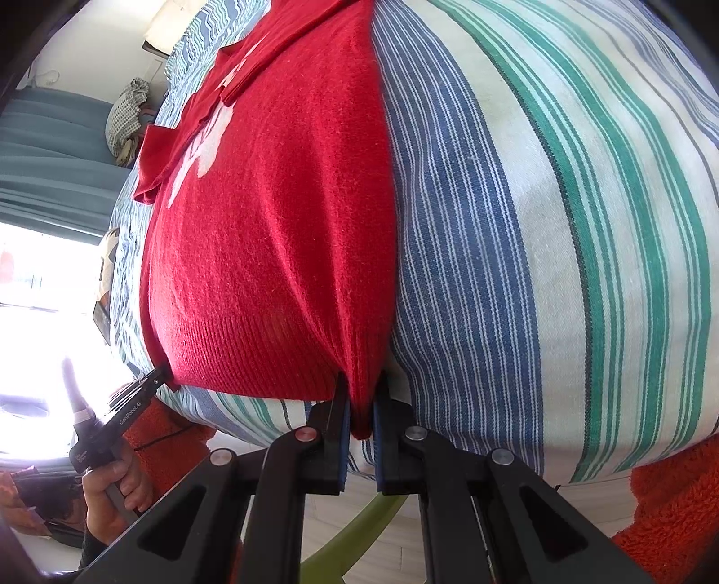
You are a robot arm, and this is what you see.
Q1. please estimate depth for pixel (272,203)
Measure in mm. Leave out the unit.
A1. 104

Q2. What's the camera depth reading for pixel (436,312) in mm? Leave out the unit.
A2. 84

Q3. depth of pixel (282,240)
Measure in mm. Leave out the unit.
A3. 104

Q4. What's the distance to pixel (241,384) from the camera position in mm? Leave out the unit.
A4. 142

